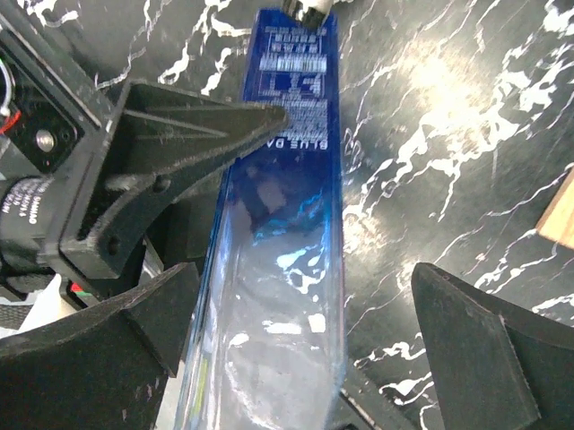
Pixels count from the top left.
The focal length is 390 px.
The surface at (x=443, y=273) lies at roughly 12 centimetres from the camera.
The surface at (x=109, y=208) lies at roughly 15 centimetres from the camera.
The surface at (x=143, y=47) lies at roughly 36 centimetres from the camera.
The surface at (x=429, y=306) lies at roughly 12 centimetres from the camera.
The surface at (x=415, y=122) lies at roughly 32 centimetres from the camera.
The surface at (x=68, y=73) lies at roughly 39 centimetres from the camera.
